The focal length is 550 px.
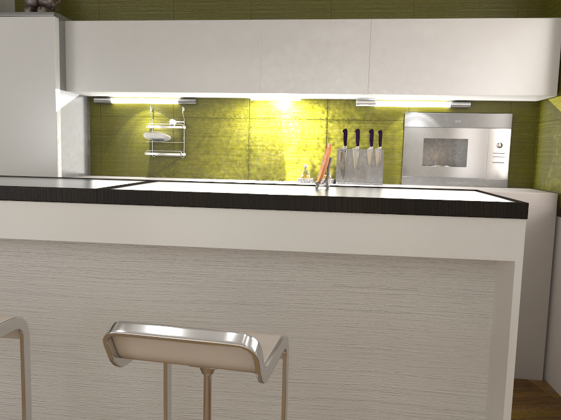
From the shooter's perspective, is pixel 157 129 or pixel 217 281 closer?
pixel 217 281

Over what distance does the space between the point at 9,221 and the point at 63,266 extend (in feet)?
1.01

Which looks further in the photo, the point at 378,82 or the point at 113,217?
the point at 378,82

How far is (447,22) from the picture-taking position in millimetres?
3191

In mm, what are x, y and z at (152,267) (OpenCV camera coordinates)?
(-510, 228, 2182)

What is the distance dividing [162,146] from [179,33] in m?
0.79

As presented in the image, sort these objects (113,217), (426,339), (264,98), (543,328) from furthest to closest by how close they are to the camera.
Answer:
(264,98) > (543,328) > (426,339) > (113,217)

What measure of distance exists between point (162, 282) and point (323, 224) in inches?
28.5

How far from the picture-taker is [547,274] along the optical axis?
315 centimetres

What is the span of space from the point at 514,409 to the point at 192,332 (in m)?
2.20

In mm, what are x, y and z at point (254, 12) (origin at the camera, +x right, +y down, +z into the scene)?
(-172, -1295, 3620)

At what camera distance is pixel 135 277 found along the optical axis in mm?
2193

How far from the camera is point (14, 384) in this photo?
7.53 feet

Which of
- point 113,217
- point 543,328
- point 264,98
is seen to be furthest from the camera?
point 264,98

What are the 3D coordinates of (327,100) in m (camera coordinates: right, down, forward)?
(0.31, -0.72, 3.63)

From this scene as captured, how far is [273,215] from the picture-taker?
75.0 inches

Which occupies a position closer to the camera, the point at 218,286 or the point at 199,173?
the point at 218,286

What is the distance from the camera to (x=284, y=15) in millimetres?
3602

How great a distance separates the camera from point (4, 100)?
132 inches

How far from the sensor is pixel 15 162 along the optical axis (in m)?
3.40

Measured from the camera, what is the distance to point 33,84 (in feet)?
10.9

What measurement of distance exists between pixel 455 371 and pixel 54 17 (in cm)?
293

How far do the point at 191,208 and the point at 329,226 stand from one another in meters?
0.49
